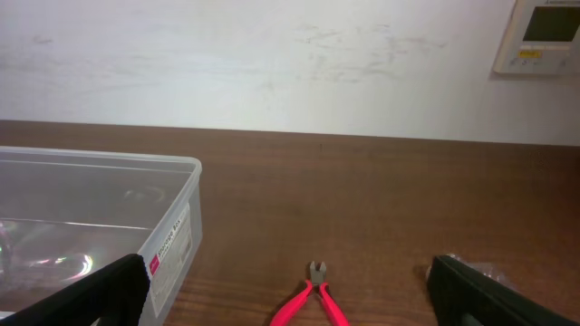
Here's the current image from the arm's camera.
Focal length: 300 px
[request] what sideways move puts the gripper in line with the container at (97, 206)? (in centimeters) A rough figure will do.
[reply] 23 to the left
[request] How far forward of the tool tip is the container at (97, 206), along the tool axis? (in centimeters) A rough figure will do. Just the number.
[reply] 22
